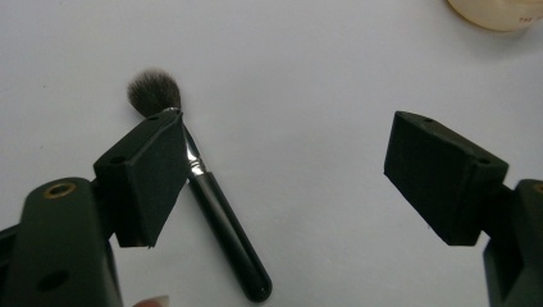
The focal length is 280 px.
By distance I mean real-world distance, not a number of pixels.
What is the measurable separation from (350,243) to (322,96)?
0.370 feet

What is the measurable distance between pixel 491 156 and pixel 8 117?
26.0 cm

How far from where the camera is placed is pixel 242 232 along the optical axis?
162mm

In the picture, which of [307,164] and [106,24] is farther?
[106,24]

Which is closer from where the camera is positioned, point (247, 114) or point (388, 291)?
point (388, 291)

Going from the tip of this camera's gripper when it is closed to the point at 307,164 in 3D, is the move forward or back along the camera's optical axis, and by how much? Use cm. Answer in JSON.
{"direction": "forward", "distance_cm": 8.9}

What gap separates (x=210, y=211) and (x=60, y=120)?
0.12 m

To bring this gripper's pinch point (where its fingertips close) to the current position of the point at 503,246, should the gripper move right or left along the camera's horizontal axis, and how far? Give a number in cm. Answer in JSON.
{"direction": "right", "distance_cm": 5.3}

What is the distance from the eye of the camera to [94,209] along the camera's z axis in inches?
2.50

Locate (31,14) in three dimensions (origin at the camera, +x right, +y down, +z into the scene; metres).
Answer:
(-0.191, -0.111, 0.220)

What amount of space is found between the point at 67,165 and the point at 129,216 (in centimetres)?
13.7

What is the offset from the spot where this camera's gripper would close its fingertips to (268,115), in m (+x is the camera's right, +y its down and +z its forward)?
(-0.007, -0.024, 0.101)

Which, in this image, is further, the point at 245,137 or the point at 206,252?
the point at 245,137

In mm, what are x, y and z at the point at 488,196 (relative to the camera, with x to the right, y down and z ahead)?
(59, 12, 75)

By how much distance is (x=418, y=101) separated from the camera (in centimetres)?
23.1

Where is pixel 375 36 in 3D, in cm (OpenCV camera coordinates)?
(9.7, -10.9, 25.7)

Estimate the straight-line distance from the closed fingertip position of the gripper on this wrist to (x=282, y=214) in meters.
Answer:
0.09

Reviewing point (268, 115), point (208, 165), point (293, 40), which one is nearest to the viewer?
point (208, 165)

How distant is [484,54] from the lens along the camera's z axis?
10.37 inches

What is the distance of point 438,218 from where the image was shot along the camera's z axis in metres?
0.08

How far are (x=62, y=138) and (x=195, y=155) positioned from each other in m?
0.09

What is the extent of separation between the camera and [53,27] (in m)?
0.22

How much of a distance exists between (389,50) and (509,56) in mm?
122

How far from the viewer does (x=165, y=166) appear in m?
0.09

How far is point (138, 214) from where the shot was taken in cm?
7.5

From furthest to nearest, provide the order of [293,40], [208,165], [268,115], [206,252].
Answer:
1. [293,40]
2. [268,115]
3. [208,165]
4. [206,252]

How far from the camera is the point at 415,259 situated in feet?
0.59
